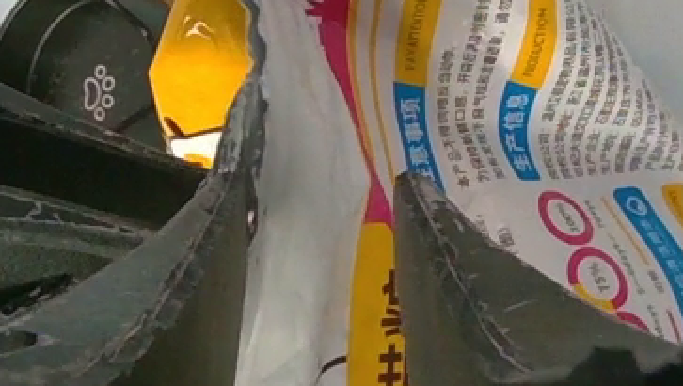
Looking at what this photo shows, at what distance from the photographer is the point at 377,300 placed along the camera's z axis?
0.180 m

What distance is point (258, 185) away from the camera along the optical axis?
15.0 cm

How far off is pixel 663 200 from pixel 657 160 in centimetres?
1.2

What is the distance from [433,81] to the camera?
0.208m

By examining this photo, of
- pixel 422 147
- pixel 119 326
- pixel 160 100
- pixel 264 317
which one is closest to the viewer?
pixel 119 326

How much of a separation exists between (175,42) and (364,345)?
99 mm

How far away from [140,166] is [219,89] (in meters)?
0.070

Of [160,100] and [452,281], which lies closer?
[452,281]

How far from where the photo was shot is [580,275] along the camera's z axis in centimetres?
21.2

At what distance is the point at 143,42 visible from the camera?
44.7 cm

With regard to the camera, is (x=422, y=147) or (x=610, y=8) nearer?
(x=422, y=147)

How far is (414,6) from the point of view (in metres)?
0.198

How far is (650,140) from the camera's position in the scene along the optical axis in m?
0.240

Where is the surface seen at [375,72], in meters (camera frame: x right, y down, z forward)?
(0.008, -0.030, 0.199)

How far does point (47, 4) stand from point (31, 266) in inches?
14.32

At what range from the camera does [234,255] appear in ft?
0.354

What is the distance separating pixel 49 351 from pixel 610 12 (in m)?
0.348

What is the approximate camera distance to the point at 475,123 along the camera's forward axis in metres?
0.217

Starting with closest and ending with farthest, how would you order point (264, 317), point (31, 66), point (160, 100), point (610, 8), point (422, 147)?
point (264, 317) < point (422, 147) < point (160, 100) < point (610, 8) < point (31, 66)

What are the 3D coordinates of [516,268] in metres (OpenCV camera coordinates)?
(0.021, 0.009, 0.101)

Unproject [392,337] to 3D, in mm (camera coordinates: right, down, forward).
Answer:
(11, 31, 182)

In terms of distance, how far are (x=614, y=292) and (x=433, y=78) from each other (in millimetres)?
72

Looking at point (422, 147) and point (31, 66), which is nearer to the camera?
point (422, 147)
